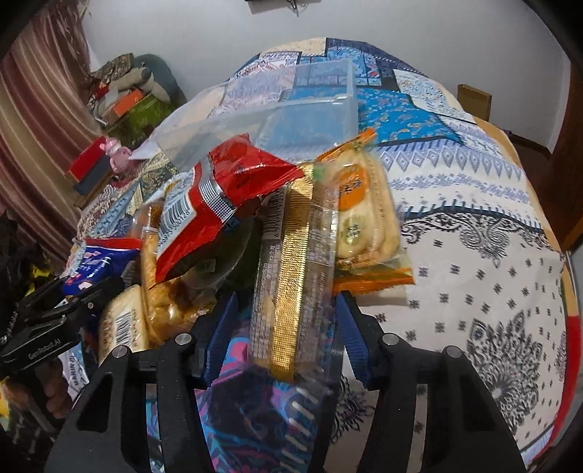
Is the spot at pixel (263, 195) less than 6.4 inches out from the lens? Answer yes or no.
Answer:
yes
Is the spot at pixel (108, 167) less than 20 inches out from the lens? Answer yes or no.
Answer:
no
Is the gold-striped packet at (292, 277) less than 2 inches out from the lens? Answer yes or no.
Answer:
no
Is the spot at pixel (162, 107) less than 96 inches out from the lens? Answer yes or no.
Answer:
yes
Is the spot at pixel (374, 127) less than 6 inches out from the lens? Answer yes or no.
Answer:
no
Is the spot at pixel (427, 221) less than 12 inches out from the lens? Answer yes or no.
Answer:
yes
